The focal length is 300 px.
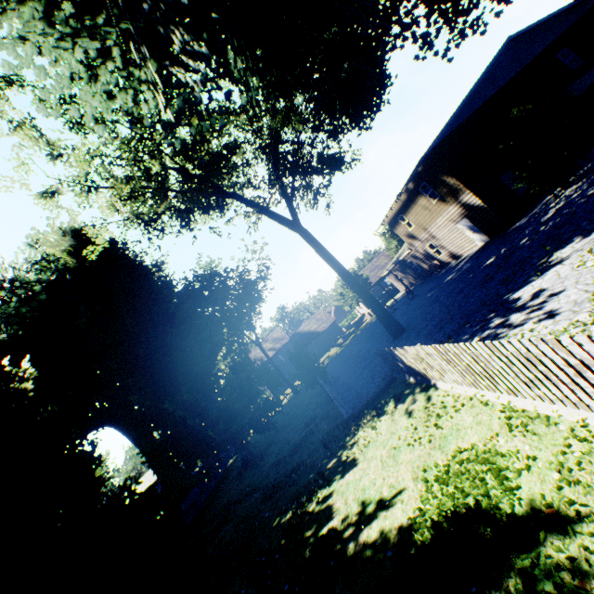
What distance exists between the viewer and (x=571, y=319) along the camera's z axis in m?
5.82

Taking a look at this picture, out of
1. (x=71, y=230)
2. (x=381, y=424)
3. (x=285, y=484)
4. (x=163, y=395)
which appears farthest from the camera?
(x=71, y=230)

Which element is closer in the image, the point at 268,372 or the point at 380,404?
the point at 380,404

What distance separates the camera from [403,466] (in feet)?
20.2

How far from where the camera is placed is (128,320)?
22375mm

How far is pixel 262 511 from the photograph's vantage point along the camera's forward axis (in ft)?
34.6

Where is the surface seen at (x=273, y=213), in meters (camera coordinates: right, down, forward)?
(-1.57, -5.58, 19.72)

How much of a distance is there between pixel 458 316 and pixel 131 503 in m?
13.8

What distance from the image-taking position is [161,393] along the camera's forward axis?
23234 mm

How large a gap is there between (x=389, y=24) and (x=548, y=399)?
1736cm

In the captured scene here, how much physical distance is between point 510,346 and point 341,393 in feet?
43.3

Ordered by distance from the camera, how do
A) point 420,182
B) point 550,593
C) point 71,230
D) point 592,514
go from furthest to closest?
point 71,230
point 420,182
point 592,514
point 550,593

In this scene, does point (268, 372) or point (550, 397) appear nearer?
point (550, 397)

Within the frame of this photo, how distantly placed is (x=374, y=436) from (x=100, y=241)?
56.2ft

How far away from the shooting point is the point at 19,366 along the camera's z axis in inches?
927

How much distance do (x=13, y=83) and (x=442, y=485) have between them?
65.8ft

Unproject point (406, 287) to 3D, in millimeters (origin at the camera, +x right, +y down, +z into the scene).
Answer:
(9415, -841, 25641)

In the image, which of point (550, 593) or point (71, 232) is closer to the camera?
point (550, 593)

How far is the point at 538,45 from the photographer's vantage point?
20812 millimetres

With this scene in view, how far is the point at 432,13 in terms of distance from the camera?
11844 mm

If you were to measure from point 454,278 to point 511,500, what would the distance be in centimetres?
1700

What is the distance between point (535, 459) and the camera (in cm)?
393

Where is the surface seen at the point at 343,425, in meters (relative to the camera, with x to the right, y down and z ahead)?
(1.78, 4.88, 11.28)
